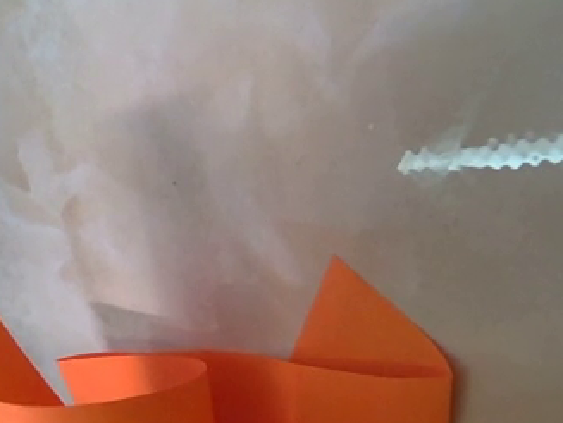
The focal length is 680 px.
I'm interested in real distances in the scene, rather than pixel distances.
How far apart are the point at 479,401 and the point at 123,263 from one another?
6.4 centimetres

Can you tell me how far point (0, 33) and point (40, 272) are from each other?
4.5 centimetres

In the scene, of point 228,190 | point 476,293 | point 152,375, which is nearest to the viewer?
point 476,293

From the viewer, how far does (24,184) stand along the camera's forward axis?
0.129 meters

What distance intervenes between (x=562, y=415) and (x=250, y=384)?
4.3 centimetres

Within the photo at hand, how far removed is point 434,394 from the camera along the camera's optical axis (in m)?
0.069

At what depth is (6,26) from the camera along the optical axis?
11.9 centimetres

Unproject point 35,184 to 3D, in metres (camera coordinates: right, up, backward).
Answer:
(-0.045, 0.005, -0.126)

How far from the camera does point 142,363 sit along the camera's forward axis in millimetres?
110

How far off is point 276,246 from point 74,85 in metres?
0.047

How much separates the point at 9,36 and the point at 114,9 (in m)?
0.034

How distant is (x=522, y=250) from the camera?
0.196 feet

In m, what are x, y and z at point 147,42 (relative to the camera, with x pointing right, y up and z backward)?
(-0.018, 0.022, -0.092)

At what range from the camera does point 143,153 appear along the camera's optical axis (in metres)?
0.098

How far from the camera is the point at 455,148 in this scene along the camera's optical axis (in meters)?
0.062

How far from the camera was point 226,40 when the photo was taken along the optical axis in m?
0.081

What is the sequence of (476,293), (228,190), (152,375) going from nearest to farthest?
(476,293) < (228,190) < (152,375)

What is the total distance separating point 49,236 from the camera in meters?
0.126

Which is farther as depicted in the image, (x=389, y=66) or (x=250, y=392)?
(x=250, y=392)

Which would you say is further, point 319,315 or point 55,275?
point 55,275

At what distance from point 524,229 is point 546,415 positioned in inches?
0.70

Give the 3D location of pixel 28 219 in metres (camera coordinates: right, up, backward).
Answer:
(-0.049, -0.002, -0.131)

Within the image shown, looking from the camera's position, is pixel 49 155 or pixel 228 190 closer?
pixel 228 190
